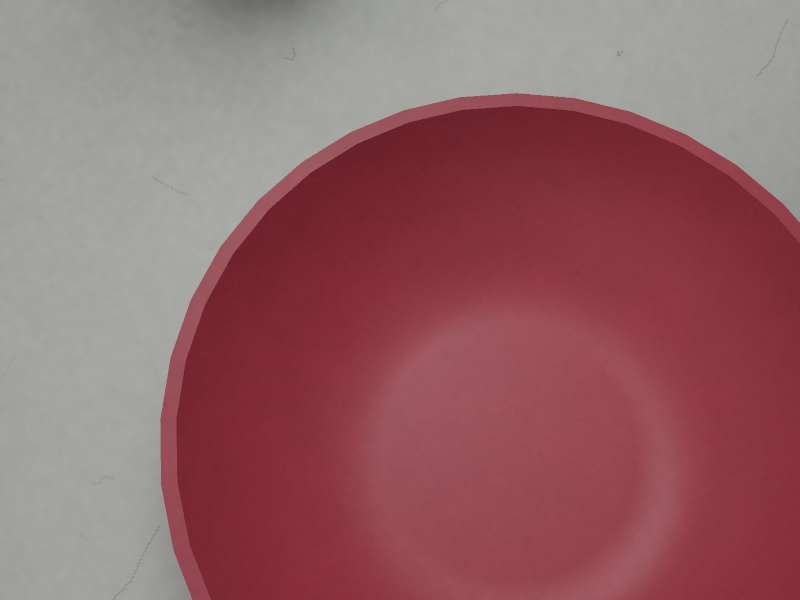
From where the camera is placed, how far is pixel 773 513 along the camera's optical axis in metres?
0.196

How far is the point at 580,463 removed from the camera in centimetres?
21.2

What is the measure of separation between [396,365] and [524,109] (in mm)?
63

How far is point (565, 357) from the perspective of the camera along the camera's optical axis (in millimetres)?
219

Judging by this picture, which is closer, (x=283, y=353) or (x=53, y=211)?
(x=283, y=353)

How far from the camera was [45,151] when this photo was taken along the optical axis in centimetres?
23.7

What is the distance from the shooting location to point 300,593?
190 millimetres

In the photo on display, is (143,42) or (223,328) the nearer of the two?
(223,328)

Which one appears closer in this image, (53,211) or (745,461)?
(745,461)

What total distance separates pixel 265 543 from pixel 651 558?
82mm

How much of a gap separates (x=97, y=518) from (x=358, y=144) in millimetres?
99

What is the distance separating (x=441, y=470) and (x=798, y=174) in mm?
116

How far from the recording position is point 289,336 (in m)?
0.207

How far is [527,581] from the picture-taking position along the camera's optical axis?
0.670 feet

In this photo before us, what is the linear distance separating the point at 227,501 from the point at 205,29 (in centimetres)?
12.6

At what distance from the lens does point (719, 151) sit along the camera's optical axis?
0.240 meters

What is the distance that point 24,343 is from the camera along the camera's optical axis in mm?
222

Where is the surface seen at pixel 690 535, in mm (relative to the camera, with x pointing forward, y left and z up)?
(204, -62, -50)

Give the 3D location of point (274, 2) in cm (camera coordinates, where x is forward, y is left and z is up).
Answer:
(25.1, 3.3, 7.8)

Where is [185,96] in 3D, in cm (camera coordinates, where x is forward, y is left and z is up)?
(24.2, 5.4, 5.1)

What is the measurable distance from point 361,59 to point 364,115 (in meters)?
0.016
